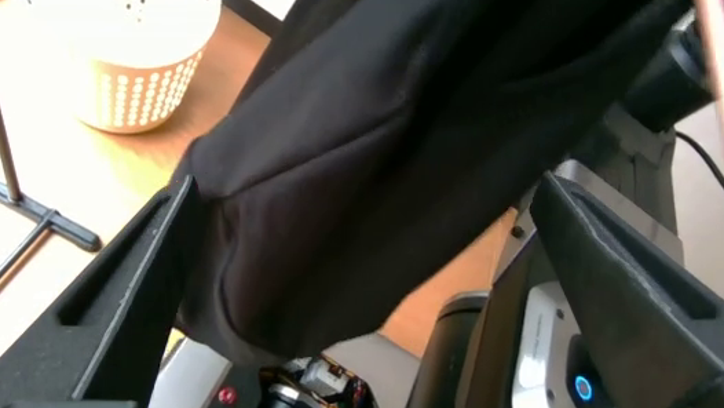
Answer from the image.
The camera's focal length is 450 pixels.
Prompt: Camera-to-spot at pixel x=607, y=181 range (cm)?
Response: about 42.1 cm

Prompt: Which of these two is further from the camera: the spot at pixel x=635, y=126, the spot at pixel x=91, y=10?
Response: the spot at pixel x=91, y=10

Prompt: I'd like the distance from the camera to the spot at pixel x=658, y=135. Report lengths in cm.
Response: about 48.8 cm

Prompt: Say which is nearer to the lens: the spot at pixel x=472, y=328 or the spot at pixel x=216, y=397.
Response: the spot at pixel x=472, y=328

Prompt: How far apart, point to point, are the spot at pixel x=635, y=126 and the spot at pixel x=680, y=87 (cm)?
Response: about 5.0 cm

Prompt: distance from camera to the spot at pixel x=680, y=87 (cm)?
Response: about 44.7 cm

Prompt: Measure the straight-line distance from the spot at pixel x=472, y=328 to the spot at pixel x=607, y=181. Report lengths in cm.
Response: about 18.4 cm

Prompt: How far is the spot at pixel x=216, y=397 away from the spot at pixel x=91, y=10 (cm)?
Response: about 103.0 cm

